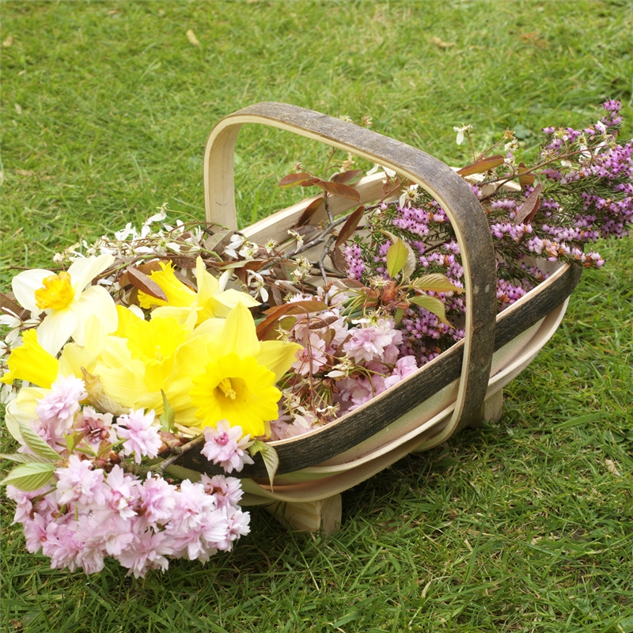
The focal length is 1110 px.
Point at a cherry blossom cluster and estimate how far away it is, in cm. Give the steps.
Location: (123, 494)
Endpoints: (19, 452), (249, 518)
Apparent span = √((249 - 19)² + (518 - 452)²) = 239 px
Real span ≈ 16.5 cm
Distance from the camera = focal length × real span / apparent span = 1110 × 16.5 / 239 = 76.6 cm
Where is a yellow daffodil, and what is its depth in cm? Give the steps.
Location: (234, 374)
Endpoints: (214, 425), (252, 316)
Apparent span = √((252 - 214)² + (425 - 316)²) = 115 px
Real span ≈ 8.4 cm
Distance from the camera = focal length × real span / apparent span = 1110 × 8.4 / 115 = 81.1 cm
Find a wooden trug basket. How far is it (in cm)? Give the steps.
Location: (422, 390)
Endpoints: (337, 526), (375, 134)
Apparent span = √((375 - 337)² + (526 - 134)²) = 394 px
Real span ≈ 31.0 cm
Distance from the camera = focal length × real span / apparent span = 1110 × 31.0 / 394 = 87.3 cm
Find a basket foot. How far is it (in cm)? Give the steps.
Location: (309, 514)
Endpoints: (264, 508), (340, 515)
Apparent span = √((340 - 264)² + (515 - 508)²) = 76 px
Real span ≈ 6.3 cm
Distance from the camera = focal length × real span / apparent span = 1110 × 6.3 / 76 = 92.0 cm
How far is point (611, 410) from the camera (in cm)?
104.9
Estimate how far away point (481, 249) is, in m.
0.841
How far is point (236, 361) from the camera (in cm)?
79.0
